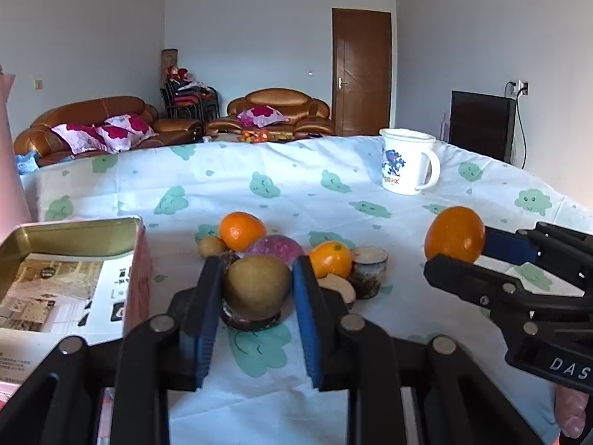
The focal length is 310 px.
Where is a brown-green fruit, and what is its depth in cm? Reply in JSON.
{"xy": [258, 286], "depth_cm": 10.5}
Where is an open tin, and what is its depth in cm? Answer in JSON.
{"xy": [76, 240], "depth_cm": 27.0}
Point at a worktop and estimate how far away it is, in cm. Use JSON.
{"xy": [316, 190], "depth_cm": 48.3}
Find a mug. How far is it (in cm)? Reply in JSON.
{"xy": [408, 160], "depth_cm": 44.2}
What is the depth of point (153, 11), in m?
3.886
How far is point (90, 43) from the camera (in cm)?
282.7
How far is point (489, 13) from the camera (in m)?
1.468
